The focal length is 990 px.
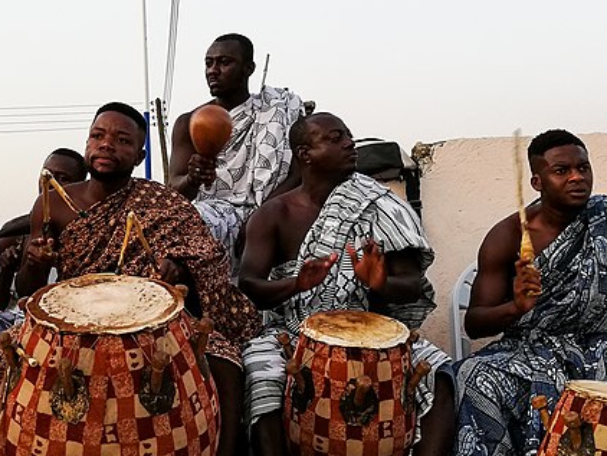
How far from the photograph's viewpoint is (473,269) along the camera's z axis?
4351 millimetres

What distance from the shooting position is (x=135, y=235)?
3.52 metres

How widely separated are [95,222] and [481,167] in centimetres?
195

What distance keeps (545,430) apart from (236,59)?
267 centimetres

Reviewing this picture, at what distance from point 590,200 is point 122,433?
2031mm

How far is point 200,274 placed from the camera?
11.5 feet

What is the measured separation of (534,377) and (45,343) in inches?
65.3

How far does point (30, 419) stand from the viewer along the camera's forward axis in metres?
2.75

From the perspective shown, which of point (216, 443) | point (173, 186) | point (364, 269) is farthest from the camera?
point (173, 186)

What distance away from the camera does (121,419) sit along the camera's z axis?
8.91ft

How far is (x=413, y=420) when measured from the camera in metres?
3.25

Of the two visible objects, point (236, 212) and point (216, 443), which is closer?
point (216, 443)

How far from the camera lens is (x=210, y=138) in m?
4.13

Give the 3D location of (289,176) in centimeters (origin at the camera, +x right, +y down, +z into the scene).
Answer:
(-7, -24, 469)

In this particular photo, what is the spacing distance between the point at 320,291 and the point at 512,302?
2.30 feet

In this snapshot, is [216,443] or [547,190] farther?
[547,190]

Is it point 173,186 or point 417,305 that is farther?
point 173,186

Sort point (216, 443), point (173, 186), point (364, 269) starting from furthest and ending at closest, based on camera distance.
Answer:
point (173, 186), point (364, 269), point (216, 443)

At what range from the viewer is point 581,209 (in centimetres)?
381

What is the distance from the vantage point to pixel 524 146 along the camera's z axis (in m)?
4.71

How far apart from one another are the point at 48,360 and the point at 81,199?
3.73 ft

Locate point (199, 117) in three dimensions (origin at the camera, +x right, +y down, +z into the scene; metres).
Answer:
(-0.43, -0.45, 4.11)

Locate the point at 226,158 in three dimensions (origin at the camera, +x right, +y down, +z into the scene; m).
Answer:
(-0.38, -0.34, 4.88)
